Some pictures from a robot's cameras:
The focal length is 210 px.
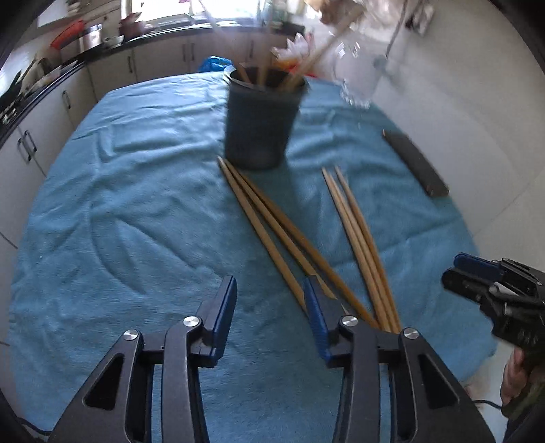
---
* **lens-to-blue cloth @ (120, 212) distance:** 6.9 in
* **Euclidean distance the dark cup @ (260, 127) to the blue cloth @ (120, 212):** 6.5 in
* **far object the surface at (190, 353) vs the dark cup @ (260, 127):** The dark cup @ (260, 127)
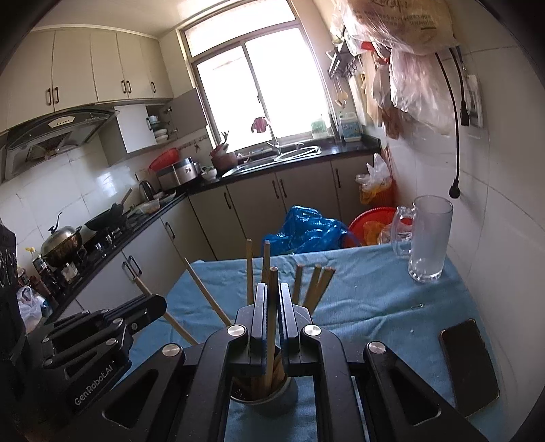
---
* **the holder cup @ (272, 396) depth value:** 6.5 in
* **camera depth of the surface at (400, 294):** 12.7 in
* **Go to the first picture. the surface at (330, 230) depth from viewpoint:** 8.0 in
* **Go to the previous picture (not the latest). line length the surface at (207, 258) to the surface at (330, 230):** 4.7 in
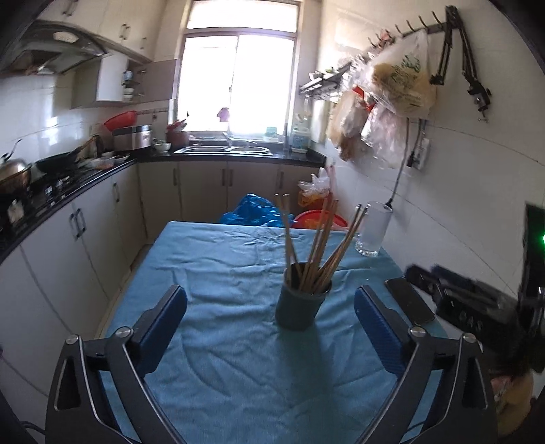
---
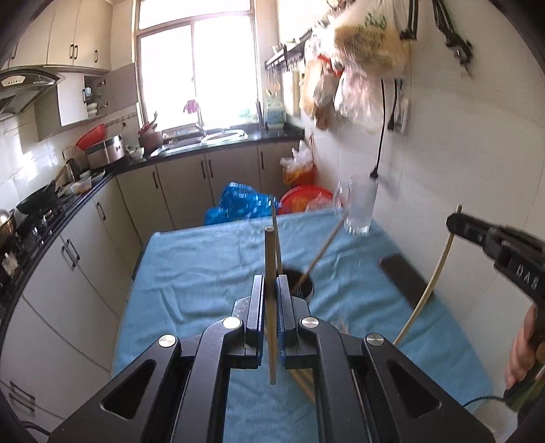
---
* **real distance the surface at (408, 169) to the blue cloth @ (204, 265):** 26.7 in
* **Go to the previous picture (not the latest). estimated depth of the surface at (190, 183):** 57.2 in
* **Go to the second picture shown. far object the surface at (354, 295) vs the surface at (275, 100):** The surface at (275, 100)
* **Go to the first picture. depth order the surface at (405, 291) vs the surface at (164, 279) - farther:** The surface at (405, 291)
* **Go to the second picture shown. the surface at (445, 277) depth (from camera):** 11.9 in
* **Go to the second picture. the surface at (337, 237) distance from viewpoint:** 27.2 in
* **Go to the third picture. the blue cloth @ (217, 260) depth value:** 19.8 in
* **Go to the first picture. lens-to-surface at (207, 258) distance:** 6.6 in
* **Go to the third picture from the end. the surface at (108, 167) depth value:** 51.6 in
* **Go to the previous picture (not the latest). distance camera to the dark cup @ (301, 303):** 12.2 in
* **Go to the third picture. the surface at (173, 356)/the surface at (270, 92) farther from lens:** The surface at (270, 92)
